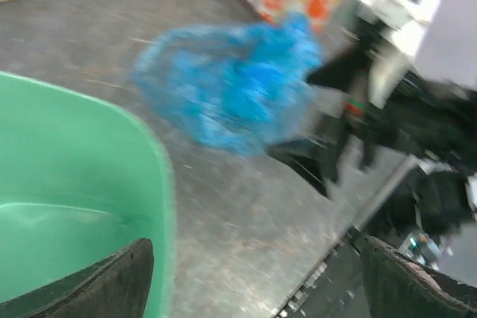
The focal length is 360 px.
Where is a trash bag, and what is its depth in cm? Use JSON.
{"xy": [219, 74], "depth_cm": 50.7}
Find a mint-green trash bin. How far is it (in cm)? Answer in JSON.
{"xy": [2, 195], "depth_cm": 39.6}
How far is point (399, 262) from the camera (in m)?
0.110
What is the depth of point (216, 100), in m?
0.496
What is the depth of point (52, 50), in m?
0.455
